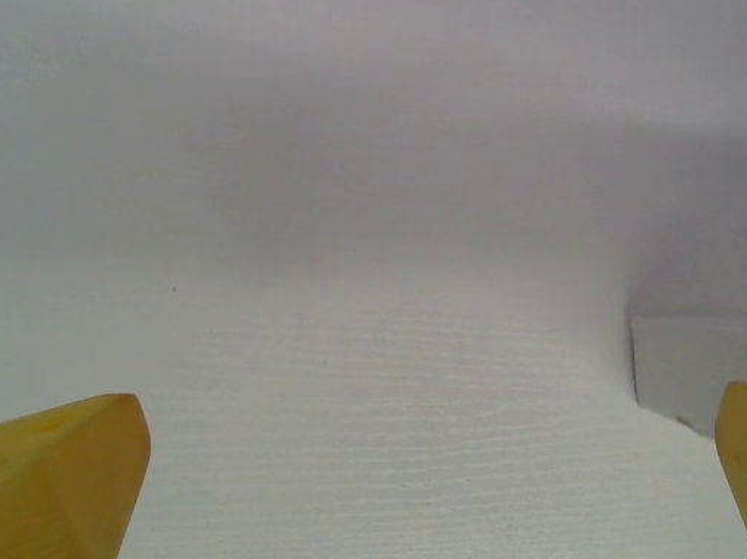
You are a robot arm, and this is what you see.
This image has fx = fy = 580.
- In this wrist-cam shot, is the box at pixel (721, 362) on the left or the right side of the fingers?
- The side of the gripper that the box at pixel (721, 362) is on is the right.
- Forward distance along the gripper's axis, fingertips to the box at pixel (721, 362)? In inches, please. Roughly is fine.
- Along the gripper's pointing direction, the box at pixel (721, 362) lies ahead of the fingertips by 4 inches.
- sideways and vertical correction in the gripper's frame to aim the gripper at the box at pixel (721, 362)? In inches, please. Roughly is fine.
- The sideways and vertical offset from the gripper's axis to the box at pixel (721, 362) is 4 inches right and 3 inches down.
